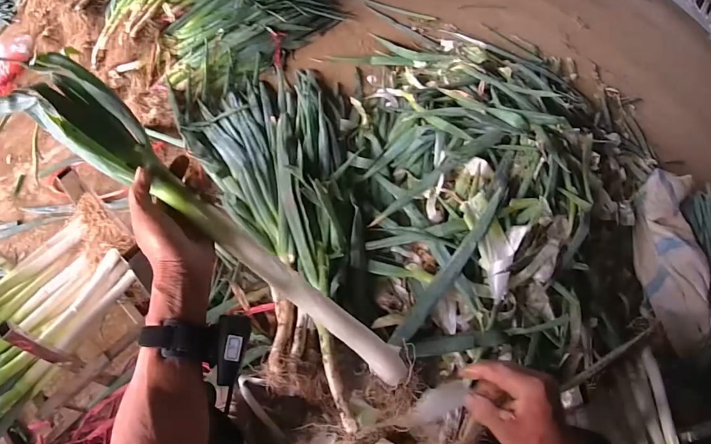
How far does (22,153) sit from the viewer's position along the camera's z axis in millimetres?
1066

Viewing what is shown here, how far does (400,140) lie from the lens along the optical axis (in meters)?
1.075

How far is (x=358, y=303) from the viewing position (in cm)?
90.6

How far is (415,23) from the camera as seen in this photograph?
5.549ft

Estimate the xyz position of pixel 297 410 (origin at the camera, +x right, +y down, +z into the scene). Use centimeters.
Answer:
(-11.1, 41.3, 78.6)

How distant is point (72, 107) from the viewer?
36.6cm

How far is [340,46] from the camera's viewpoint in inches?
58.94

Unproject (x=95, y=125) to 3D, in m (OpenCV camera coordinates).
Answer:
(-0.296, -0.117, 0.373)

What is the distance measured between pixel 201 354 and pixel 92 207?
52.7 centimetres

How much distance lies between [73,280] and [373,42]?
1.396 meters

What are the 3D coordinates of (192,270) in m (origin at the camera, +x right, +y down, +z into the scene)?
(-0.154, 0.047, 0.349)

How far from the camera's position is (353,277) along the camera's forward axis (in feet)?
2.969

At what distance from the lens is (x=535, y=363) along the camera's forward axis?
2.878ft

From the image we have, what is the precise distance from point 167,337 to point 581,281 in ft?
3.448

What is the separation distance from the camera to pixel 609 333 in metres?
0.906

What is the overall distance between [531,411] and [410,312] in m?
0.538
